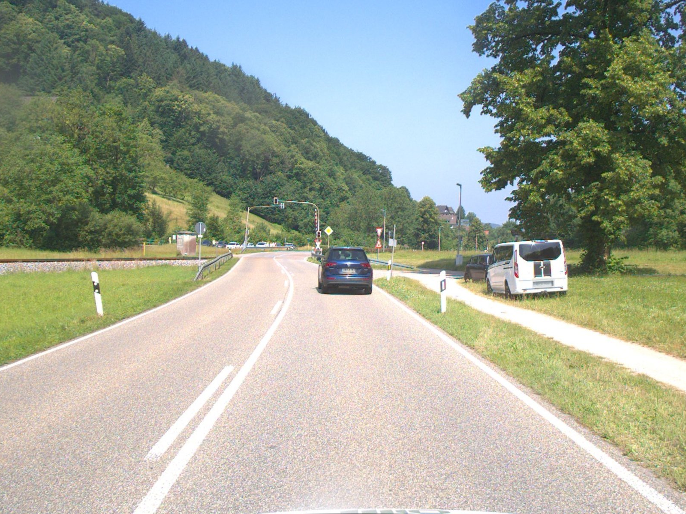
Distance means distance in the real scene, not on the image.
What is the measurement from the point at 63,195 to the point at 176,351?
66506 millimetres

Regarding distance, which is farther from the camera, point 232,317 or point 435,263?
point 435,263

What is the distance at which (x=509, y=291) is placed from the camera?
77.5 ft

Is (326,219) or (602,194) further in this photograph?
(326,219)

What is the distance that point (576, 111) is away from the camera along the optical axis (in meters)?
34.3

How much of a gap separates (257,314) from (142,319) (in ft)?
9.15

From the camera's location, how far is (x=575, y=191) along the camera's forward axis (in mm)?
36287

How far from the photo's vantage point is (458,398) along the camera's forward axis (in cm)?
746

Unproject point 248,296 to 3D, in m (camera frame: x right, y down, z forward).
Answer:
(-3.20, 1.26, 23.40)

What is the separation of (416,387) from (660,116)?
31923mm

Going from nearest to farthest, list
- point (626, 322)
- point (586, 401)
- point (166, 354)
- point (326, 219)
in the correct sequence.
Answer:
point (586, 401), point (166, 354), point (626, 322), point (326, 219)

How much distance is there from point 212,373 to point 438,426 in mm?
3700

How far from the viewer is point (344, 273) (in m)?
23.4

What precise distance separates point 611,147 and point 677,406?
27.7 meters

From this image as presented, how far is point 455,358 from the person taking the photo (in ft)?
33.8

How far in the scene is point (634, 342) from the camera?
41.8 feet

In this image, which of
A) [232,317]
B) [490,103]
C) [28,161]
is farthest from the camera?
[28,161]

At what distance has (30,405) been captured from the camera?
7.04 meters

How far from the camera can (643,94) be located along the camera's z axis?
29.9 metres

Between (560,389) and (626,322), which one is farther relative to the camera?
(626,322)

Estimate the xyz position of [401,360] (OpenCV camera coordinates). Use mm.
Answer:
(855, 1433, 10102)

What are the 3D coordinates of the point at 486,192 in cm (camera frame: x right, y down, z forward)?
(773, -331, 3710)

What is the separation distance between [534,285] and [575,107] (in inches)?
670
